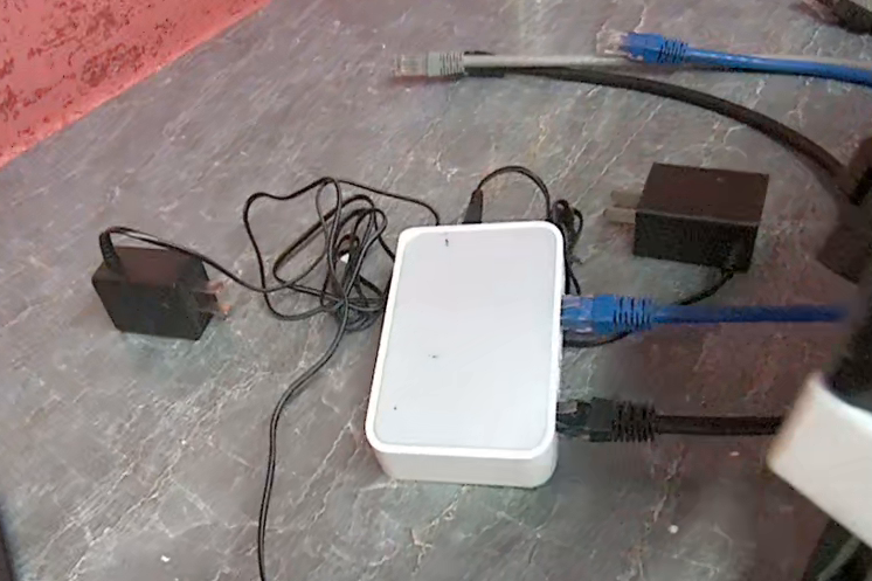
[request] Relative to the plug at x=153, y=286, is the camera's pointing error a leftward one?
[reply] no
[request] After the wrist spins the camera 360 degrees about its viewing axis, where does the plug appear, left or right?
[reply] left
